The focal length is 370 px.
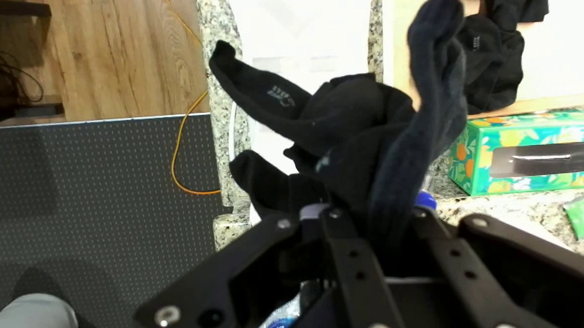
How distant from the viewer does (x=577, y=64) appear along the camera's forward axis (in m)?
0.643

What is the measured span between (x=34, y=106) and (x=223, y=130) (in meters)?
1.225

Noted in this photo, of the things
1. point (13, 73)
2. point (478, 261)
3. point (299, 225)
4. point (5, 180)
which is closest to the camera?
point (478, 261)

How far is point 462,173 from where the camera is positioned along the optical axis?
0.651m

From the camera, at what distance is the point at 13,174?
1.554 meters

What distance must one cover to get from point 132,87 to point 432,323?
1.587 metres

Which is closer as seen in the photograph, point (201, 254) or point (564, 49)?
point (564, 49)

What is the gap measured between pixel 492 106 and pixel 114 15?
134.5cm

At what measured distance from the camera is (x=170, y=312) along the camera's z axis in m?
0.084

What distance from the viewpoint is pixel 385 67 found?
619mm

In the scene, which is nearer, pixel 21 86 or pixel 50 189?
pixel 21 86

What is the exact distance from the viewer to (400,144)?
0.116 m

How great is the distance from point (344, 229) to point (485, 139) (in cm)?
56.0

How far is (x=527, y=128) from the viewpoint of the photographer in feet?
1.932

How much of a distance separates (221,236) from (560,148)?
22.74 inches

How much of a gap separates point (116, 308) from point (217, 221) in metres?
1.551

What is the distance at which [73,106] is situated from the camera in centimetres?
149.0

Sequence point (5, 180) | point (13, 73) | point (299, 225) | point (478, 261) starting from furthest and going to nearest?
1. point (5, 180)
2. point (13, 73)
3. point (299, 225)
4. point (478, 261)

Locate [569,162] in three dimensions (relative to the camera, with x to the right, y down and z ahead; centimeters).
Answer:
(46.5, -0.3, 61.2)

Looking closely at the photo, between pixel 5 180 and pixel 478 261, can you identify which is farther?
pixel 5 180

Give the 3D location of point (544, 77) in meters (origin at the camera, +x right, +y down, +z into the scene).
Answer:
(0.447, -0.153, 0.648)

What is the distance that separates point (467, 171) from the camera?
2.083ft

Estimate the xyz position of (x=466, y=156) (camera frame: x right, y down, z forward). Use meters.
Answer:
(0.302, -0.013, 0.632)
